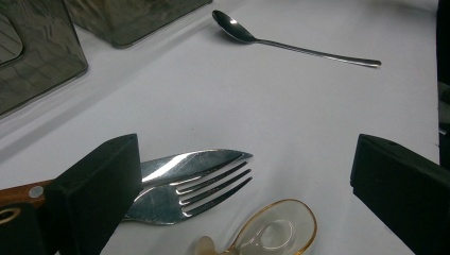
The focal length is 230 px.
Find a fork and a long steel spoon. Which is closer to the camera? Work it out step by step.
Fork: at (165, 204), depth ≈ 12.4 cm
Long steel spoon: at (228, 23), depth ≈ 22.8 cm
Comparison: 12.4 < 22.8
Closer to the camera: fork
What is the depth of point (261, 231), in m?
0.123
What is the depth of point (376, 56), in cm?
25.8
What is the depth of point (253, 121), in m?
0.174
